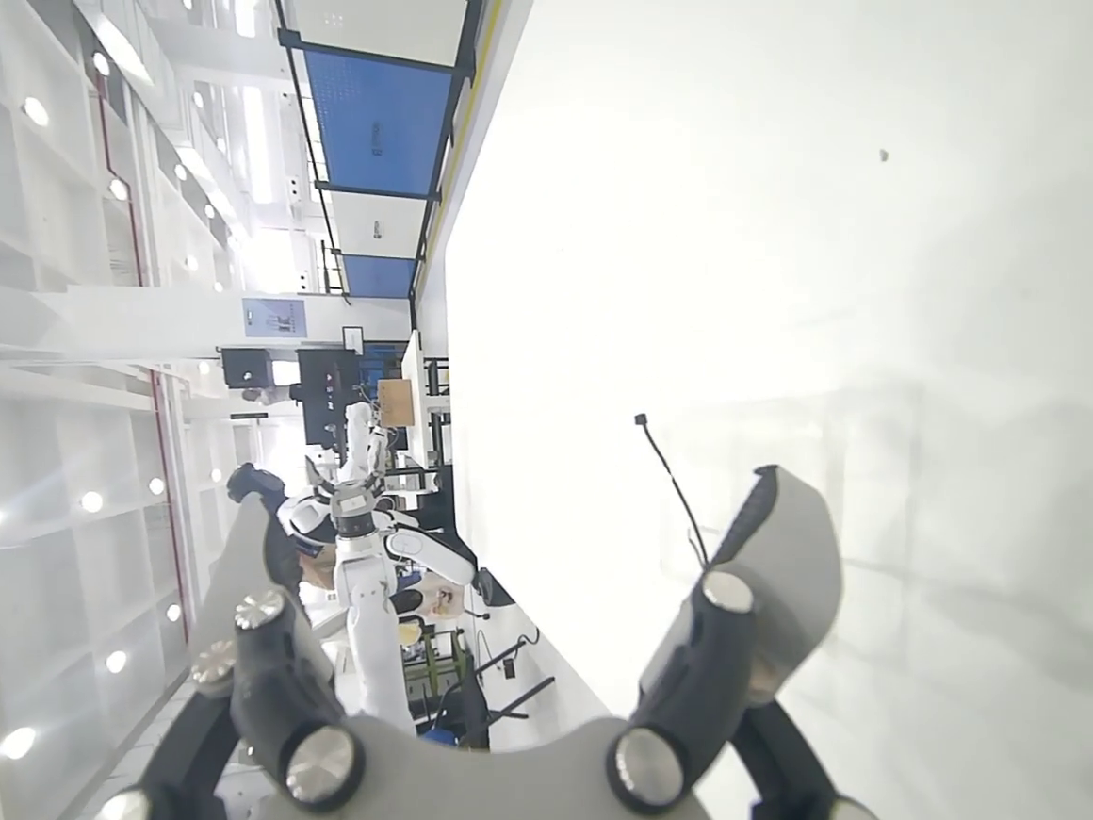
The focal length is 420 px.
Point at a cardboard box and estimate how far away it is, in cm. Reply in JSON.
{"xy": [395, 399], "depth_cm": 200.8}
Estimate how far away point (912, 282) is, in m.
0.121
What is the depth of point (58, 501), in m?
3.177
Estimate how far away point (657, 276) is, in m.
0.232
